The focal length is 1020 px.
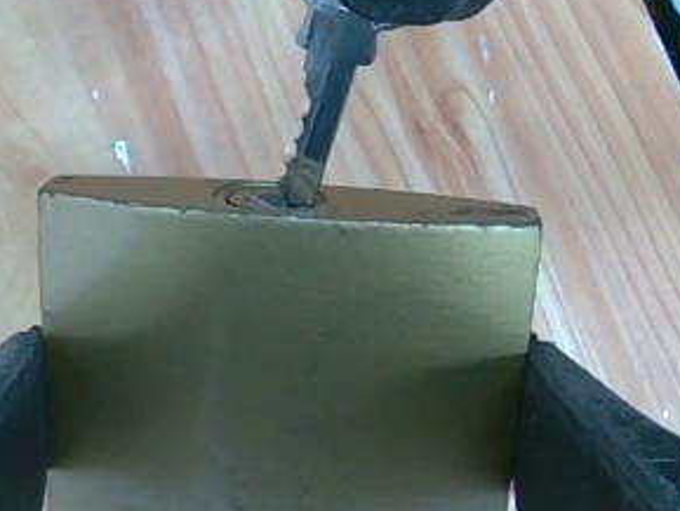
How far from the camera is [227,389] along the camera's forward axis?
0.134 meters

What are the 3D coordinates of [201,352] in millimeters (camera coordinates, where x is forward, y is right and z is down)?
(133, -18, 13)

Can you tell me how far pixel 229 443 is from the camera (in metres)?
0.137

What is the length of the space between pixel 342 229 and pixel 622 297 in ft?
0.498

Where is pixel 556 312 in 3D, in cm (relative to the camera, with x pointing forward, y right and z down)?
(25.8, 5.4, 1.4)

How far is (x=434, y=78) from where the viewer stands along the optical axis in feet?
0.841

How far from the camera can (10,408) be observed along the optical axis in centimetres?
11.5

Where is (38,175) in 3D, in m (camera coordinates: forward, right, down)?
(0.245, -0.074, -0.020)

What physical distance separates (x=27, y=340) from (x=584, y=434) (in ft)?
0.237

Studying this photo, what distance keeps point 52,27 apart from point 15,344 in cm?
13.5

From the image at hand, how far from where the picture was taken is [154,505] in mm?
142

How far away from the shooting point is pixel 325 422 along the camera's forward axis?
0.135 meters

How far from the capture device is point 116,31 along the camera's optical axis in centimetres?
24.8

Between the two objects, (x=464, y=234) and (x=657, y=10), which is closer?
(x=464, y=234)

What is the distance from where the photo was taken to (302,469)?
137 millimetres

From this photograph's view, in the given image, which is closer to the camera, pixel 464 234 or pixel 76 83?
pixel 464 234

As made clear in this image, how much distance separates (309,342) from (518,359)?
27mm

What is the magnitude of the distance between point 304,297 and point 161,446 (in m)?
0.030

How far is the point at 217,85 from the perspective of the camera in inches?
9.86

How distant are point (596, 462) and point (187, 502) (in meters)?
0.060
